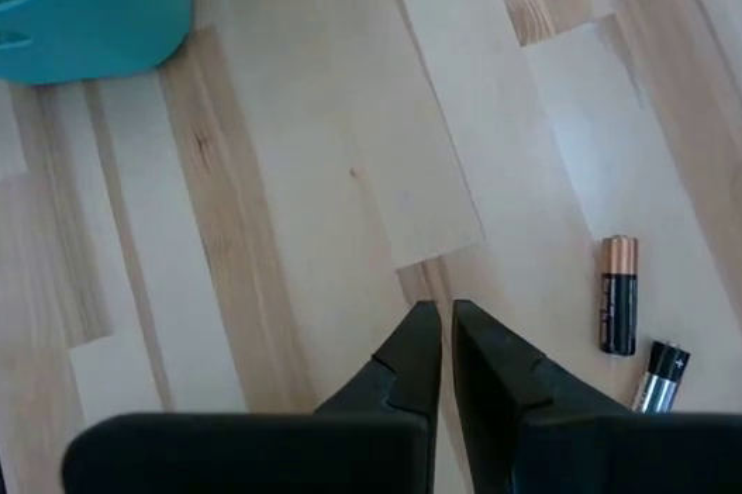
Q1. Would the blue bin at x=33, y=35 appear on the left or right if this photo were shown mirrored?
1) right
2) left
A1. 1

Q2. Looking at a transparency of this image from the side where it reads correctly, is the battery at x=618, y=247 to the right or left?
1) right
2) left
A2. 1

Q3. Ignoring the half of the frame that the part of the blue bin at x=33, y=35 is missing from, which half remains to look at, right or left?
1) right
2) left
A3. 2

